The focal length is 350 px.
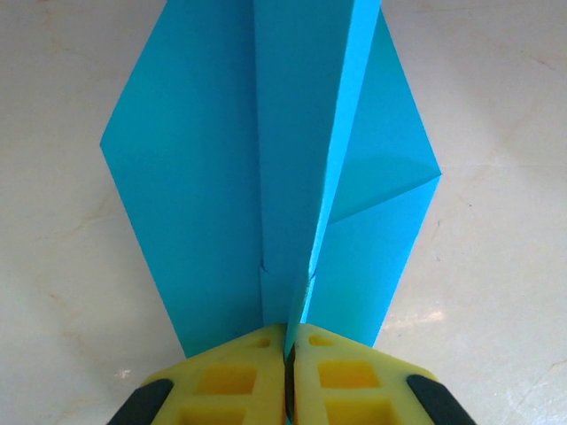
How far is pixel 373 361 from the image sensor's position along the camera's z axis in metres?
0.07

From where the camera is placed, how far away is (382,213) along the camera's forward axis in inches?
4.16

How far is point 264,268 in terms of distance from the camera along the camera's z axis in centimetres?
9.0

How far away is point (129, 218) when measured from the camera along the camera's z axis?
0.09m

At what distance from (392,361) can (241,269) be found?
44 mm

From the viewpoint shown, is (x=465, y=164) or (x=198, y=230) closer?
(x=198, y=230)

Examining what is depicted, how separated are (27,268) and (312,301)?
0.266ft

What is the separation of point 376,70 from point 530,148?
0.06 m

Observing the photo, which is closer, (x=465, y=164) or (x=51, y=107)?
(x=51, y=107)

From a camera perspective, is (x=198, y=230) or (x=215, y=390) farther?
(x=198, y=230)

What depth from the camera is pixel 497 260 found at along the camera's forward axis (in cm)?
11.9

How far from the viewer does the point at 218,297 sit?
97 millimetres

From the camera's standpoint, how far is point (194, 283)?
9.7 cm

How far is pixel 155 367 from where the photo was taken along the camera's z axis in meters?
0.10

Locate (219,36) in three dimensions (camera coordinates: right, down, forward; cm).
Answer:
(-1.6, -4.3, 8.6)

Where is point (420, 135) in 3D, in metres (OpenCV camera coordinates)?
(0.042, -0.024, 0.107)

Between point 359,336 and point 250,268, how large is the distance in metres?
0.04
